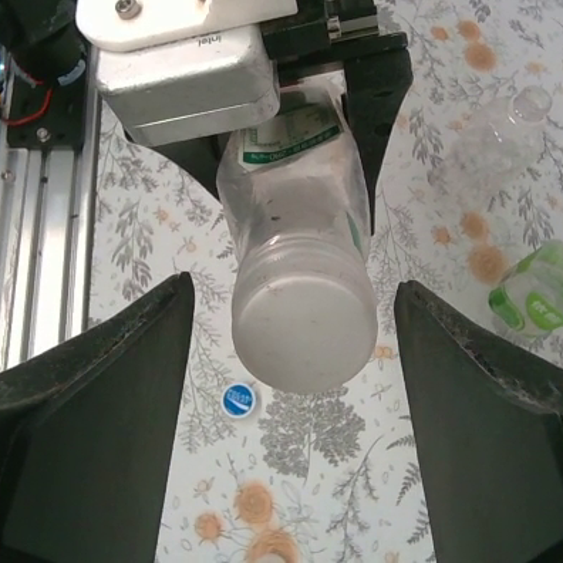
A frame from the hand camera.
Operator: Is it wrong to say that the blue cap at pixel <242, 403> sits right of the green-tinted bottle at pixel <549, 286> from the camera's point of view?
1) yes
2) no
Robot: 1) yes
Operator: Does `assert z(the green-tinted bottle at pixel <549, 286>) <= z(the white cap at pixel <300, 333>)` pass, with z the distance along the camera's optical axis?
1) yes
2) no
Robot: 2) no
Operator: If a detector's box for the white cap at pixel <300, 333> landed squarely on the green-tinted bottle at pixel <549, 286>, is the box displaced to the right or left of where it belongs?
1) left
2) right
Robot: 2) right
